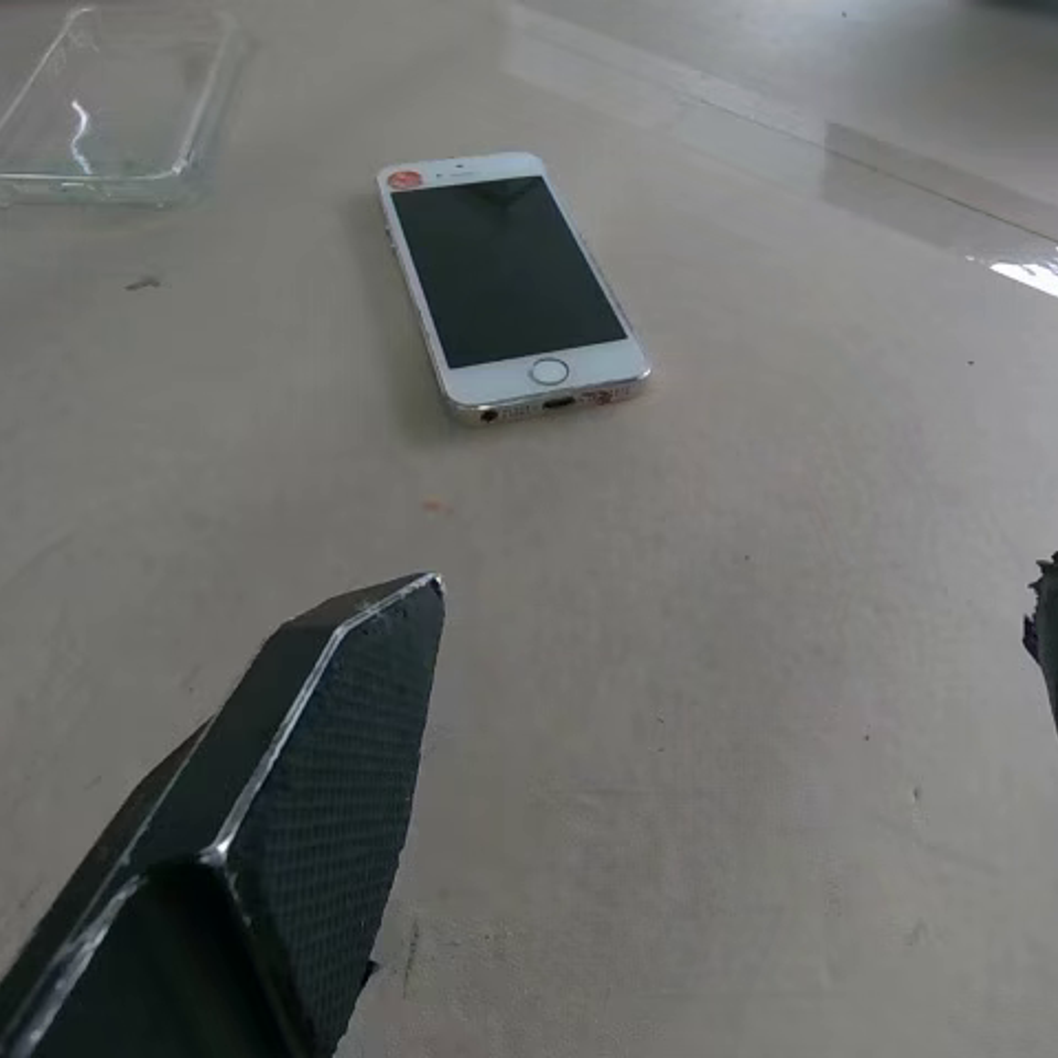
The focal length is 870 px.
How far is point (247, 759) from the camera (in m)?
0.06
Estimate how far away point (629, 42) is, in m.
0.36
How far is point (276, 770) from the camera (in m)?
0.06
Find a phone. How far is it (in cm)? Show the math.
Position in the image: (503, 278)
Endpoints: (418, 311), (590, 255)
Size in pixels = √((590 - 418)² + (311 - 255)²) = 181 px
Physical size ≈ 5.4 cm
Distance from the camera = focal length × physical size / size in pixels = 870 × 5.4 / 181 = 26.0 cm
